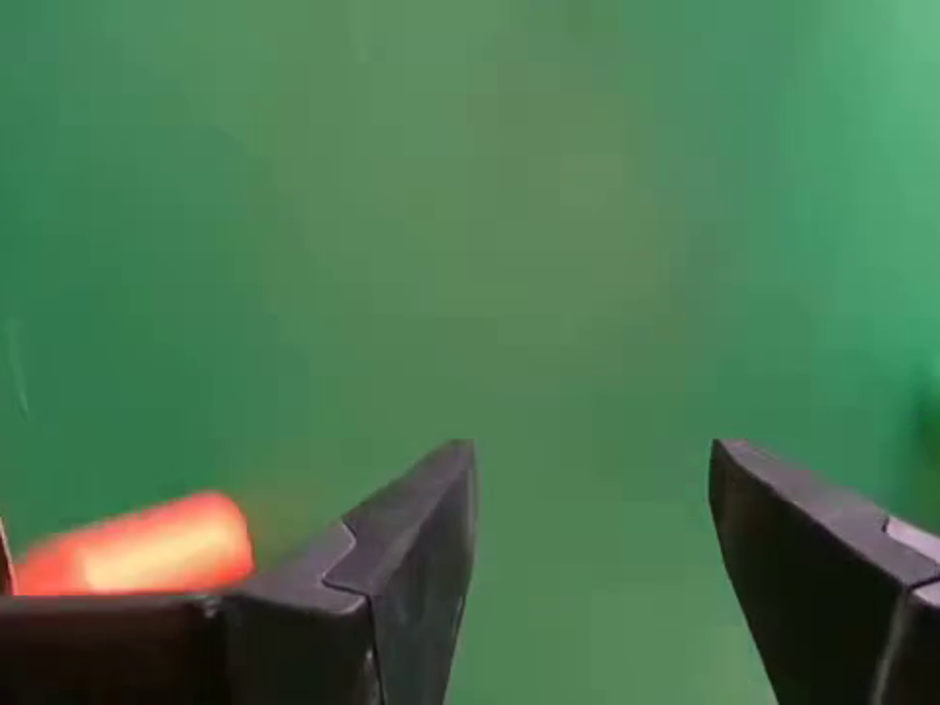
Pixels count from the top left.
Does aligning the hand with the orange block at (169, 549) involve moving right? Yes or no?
no
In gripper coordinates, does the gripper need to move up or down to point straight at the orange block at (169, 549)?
down
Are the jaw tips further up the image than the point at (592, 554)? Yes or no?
yes
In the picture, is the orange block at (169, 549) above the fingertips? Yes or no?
no
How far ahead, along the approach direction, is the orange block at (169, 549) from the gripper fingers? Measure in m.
0.062 m
